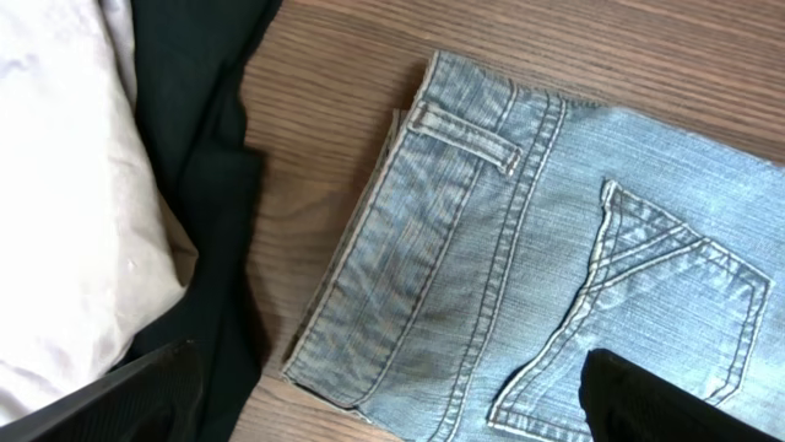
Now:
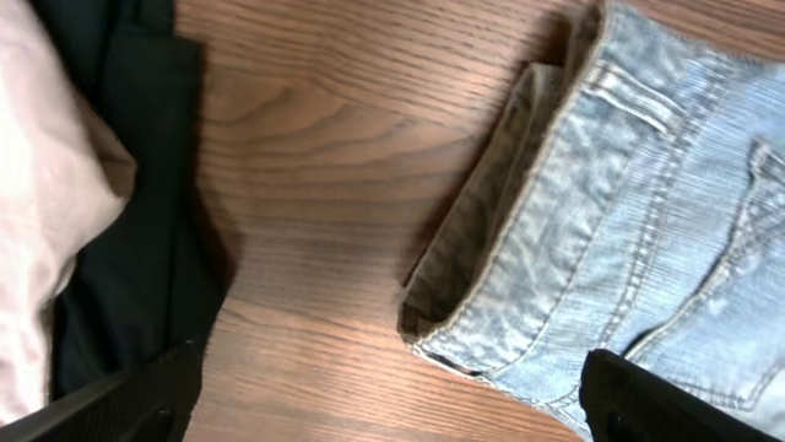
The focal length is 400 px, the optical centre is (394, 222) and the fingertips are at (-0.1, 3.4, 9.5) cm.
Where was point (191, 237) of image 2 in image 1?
[237, 319]
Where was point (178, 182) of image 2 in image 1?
[231, 270]
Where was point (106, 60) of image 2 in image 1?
[186, 168]
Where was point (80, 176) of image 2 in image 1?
[155, 267]
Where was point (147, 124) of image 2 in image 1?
[212, 220]
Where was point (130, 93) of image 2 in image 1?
[202, 195]
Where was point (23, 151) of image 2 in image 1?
[113, 247]
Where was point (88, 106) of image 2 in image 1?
[168, 207]
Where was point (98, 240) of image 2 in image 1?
[159, 321]
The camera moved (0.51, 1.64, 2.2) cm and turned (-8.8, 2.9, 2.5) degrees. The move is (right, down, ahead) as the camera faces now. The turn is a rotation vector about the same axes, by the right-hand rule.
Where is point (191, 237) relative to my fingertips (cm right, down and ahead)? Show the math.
Match in image 1: (237, 319)
Lens distortion: small
Without the rotation = (237, 319) rotated by (8.8, -2.9, -2.5) degrees = (221, 264)
Parallax in x = 221 - 191 = 30 px
Pixels from centre = 221 - 394 = -173 px
Depth = (focal length · move right - pixels from centre · move ahead) / parallax = (400 · 0.51 - (-173) · 2.2) / 30 = (204 - (-380.6)) / 30 = 584.6 / 30 = 19.5 cm
Right of the camera = (x - centre x) · depth / focal length = (191 - 394) · 19.5 / 400 = -9.9 cm
Down from the camera = (y - centre y) · depth / focal length = (237 - 222) · 19.5 / 400 = 0.7 cm
Offset = (right, down, depth) - fingertips = (-9.9, 0.7, 19.5) - (-0.1, 3.4, 9.5) = (-9.8, -2.7, 10.0) cm
Would the fingertips close on that exact spot? no
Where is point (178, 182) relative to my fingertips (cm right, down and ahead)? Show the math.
Match in image 1: (231, 270)
Lens distortion: small
Without the rotation = (231, 270) rotated by (8.8, -2.9, -2.5) degrees = (209, 216)
Parallax in y = 216 - 182 = 34 px
Pixels from centre = 216 - 222 = -6 px
Depth = (focal length · move down - pixels from centre · move ahead) / parallax = (400 · 1.64 - (-6) · 2.2) / 34 = (656 - (-13.2)) / 34 = 669.2 / 34 = 19.7 cm
Right of the camera = (x - centre x) · depth / focal length = (178 - 394) · 19.7 / 400 = -10.6 cm
Down from the camera = (y - centre y) · depth / focal length = (182 - 222) · 19.7 / 400 = -2.0 cm
Offset = (right, down, depth) - fingertips = (-10.6, -2.0, 19.7) - (-0.1, 3.4, 9.5) = (-10.5, -5.4, 10.2) cm
Would the fingertips close on that exact spot? no
